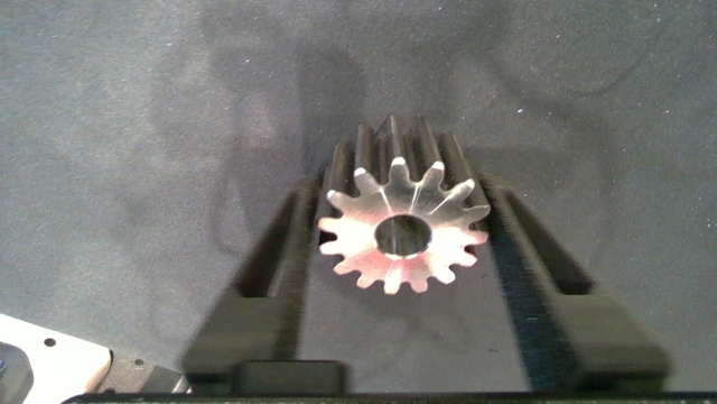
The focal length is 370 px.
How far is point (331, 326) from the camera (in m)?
0.18
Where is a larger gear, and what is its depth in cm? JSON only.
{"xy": [399, 192], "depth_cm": 9.2}
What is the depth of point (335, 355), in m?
0.19
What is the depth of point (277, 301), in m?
0.07
